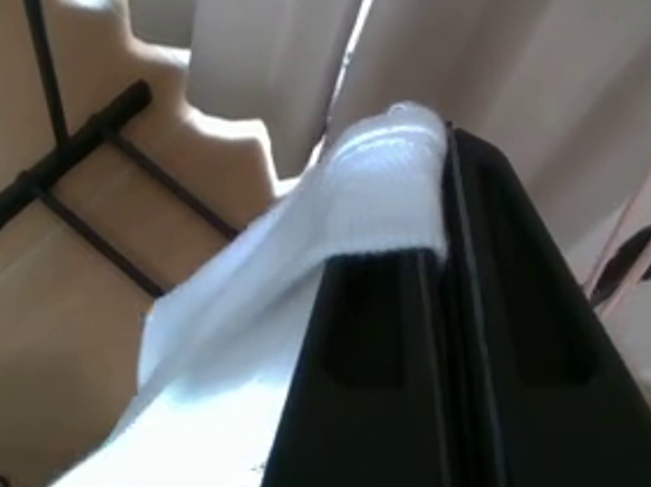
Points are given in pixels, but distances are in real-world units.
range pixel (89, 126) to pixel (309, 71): 0.47 m
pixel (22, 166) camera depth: 1.38 m
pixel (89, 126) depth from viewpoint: 1.39 m
